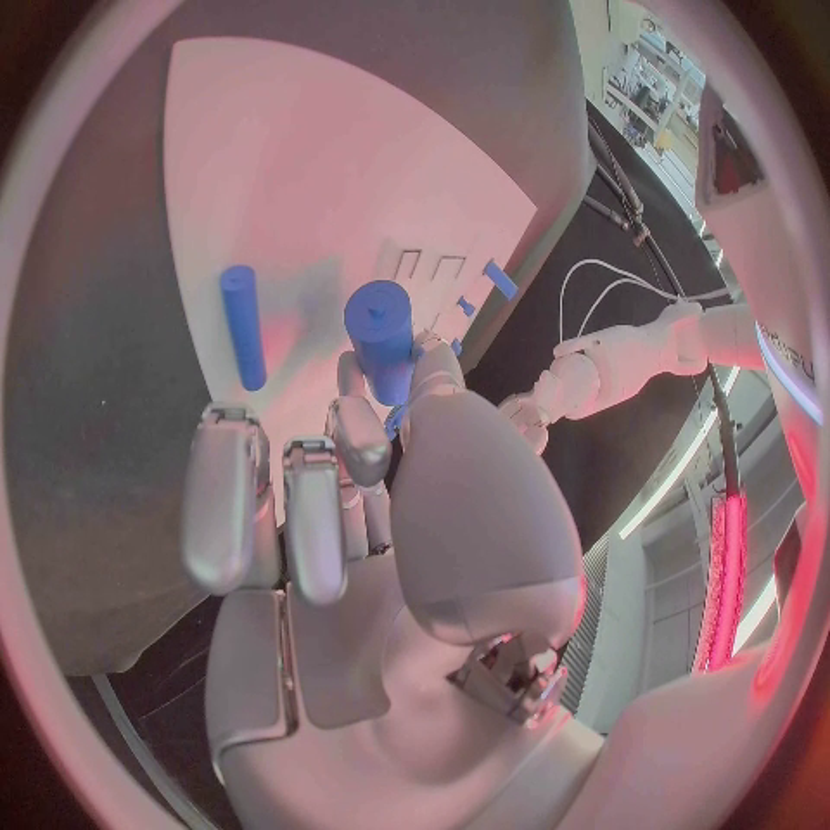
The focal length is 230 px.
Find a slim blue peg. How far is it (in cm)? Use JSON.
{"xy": [241, 324], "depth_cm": 7.5}
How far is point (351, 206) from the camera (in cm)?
9.4
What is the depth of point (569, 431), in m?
0.787
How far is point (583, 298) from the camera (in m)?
0.545
